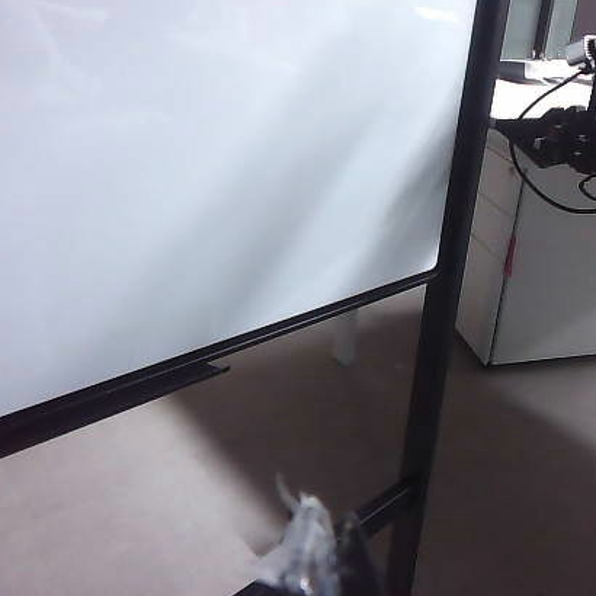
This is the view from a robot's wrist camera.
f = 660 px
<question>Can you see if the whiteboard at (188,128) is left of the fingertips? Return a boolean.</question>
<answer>True</answer>
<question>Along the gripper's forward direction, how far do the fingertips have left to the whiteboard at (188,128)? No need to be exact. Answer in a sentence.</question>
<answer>The fingertips would draw level with the whiteboard at (188,128) after a forward move of 16 in.</answer>
